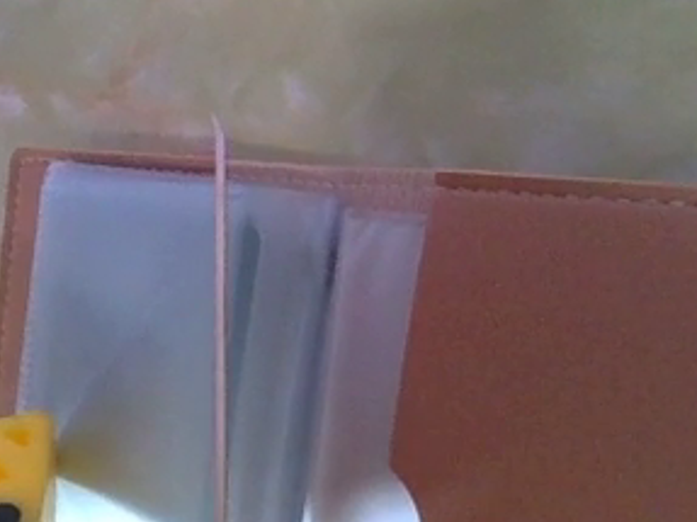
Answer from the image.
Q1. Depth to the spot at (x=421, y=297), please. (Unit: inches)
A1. 5.5 inches

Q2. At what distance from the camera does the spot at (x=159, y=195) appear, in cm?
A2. 16.3 centimeters

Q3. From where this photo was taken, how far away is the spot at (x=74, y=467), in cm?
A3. 17.1 centimeters

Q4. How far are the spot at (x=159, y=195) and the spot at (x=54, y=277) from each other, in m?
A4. 0.032 meters

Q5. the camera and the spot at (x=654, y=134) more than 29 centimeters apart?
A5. no

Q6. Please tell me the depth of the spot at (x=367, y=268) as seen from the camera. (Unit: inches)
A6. 5.6 inches

